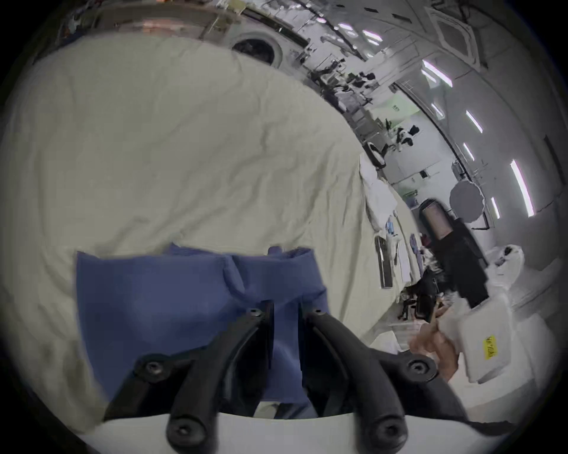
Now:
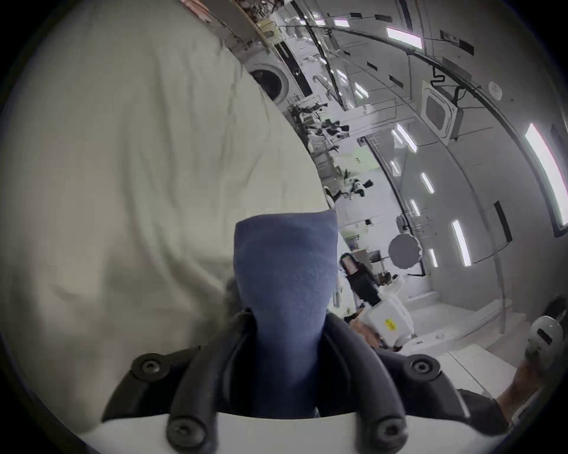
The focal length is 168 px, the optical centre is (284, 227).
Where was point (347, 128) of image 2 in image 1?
[372, 76]
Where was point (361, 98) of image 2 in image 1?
[376, 45]
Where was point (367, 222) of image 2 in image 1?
[423, 174]
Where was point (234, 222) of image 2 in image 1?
[115, 193]
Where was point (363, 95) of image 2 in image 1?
[376, 41]
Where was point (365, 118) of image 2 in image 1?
[388, 63]
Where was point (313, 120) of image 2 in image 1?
[336, 79]
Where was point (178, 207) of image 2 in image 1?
[50, 201]
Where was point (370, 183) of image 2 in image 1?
[416, 128]
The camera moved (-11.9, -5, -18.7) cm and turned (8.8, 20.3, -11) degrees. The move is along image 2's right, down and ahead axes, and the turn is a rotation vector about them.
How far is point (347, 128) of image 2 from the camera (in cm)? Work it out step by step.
Match in image 1: (372, 76)
Lens distortion: too large to triangulate
Depth ≈ 390.5 cm
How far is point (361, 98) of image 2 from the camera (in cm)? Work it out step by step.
Match in image 1: (376, 45)
Lens distortion: too large to triangulate
Depth ≈ 544.5 cm
